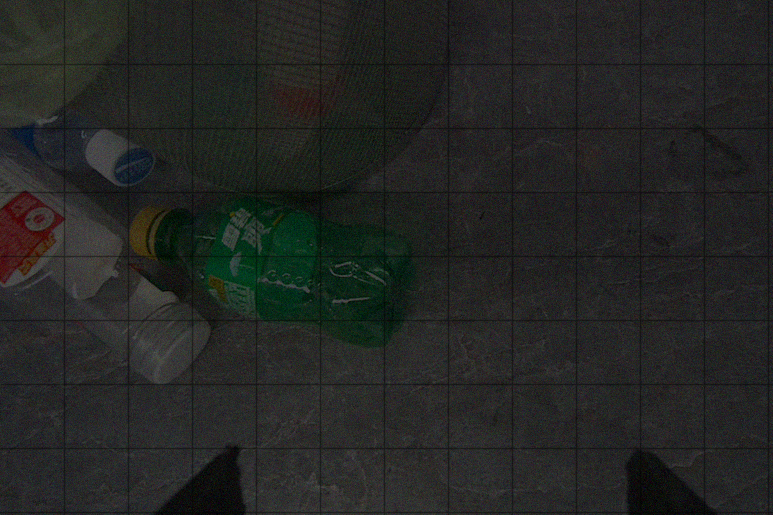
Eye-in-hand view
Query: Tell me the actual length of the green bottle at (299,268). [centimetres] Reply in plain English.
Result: The true length of the green bottle at (299,268), not its pixel size, is 16.3 cm.
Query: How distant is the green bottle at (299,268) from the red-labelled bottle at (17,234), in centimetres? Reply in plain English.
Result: The actual distance between the red-labelled bottle at (17,234) and the green bottle at (299,268) is close to 15.5 cm.
